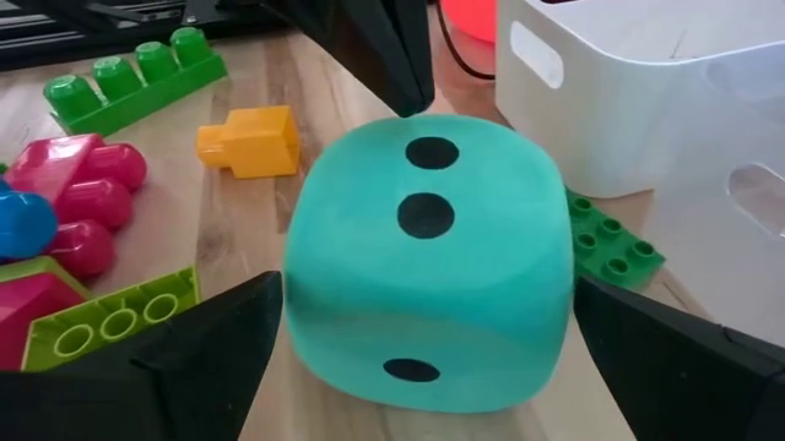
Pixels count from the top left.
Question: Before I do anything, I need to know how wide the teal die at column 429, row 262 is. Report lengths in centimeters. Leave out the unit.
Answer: 7.6

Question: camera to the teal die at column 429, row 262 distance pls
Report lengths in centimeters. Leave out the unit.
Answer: 10.0

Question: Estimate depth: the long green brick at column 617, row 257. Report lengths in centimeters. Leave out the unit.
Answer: 16.4

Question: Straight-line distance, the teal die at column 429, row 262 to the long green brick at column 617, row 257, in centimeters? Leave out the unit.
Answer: 10.6

